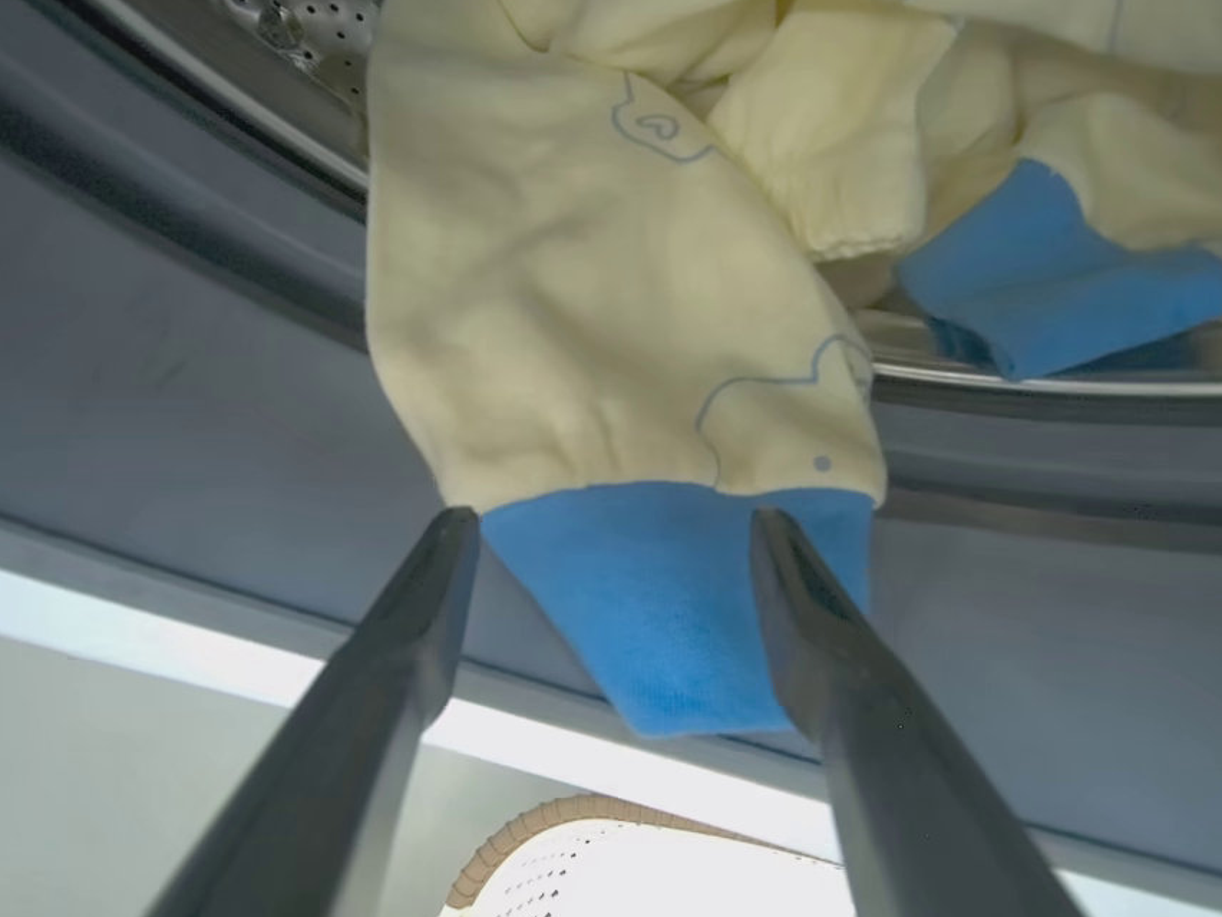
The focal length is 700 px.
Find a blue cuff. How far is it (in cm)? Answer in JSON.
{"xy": [676, 613], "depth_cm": 12.8}
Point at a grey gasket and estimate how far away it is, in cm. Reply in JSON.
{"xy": [60, 286], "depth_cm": 10.9}
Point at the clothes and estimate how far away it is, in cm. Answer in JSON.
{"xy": [620, 286], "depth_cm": 15.6}
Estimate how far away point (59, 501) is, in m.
0.10
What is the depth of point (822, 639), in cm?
7.9
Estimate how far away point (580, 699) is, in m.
0.14
